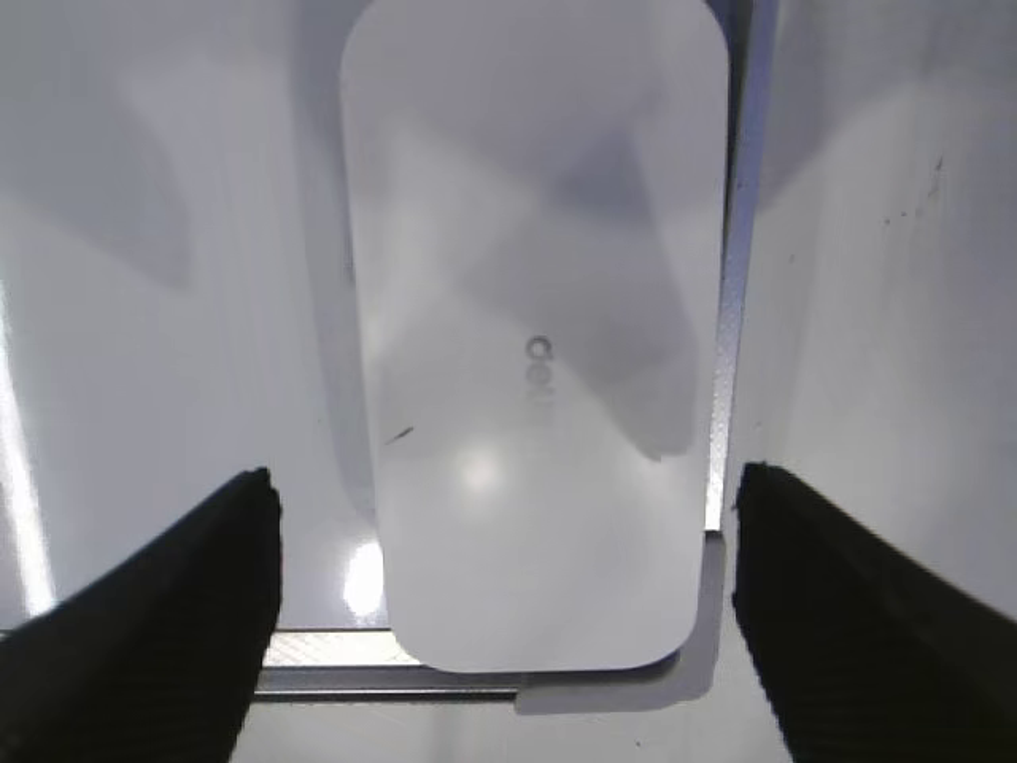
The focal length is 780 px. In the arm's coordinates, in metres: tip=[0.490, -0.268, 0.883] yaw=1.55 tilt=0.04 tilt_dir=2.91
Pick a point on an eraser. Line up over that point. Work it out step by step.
Eraser: pixel (533, 334)
Going straight down, the gripper lands at: (500, 434)
Gap right in the image ≈ 0.007 m
Gap up in the image ≈ 0.020 m
Image right, in the arm's axes = (cos(yaw), sin(yaw)) = (cos(1.55), sin(1.55)) = (0.021, 1.000)
Image up, in the arm's axes = (-sin(yaw), cos(yaw)) = (-1.000, 0.021)
Move = gap right * image right + gap up * image up = 0.007 * (0.021, 1.000) + 0.020 * (-1.000, 0.021) = (-0.020, 0.007) m
New position = tip + move = (0.490, -0.268) + (-0.020, 0.007) = (0.470, -0.261) m
Distance to move = sqrt((-0.020)^2 + 0.007^2) = 0.021 m
Lined up before the move (within 0.02 m)? 0.021 >= 0.02, so no
